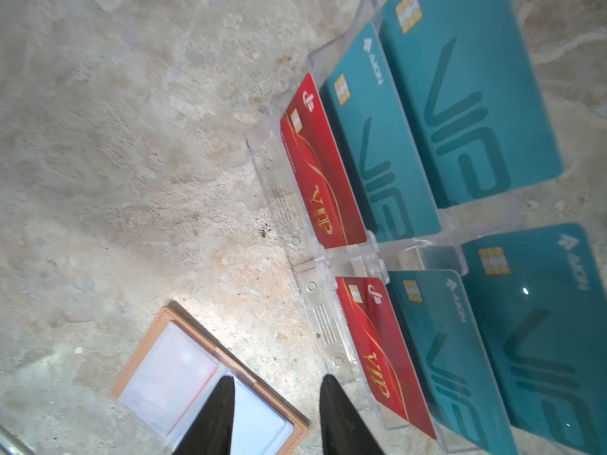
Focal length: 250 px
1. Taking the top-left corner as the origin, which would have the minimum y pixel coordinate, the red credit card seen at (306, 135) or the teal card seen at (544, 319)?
the red credit card
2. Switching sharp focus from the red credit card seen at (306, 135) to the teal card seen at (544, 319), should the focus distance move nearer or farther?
nearer
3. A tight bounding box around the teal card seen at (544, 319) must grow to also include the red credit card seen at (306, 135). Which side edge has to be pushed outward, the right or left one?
left
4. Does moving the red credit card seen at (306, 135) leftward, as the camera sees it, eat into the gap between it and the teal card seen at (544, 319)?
no
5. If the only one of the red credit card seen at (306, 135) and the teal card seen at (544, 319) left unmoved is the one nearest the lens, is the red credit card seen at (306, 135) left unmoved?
no
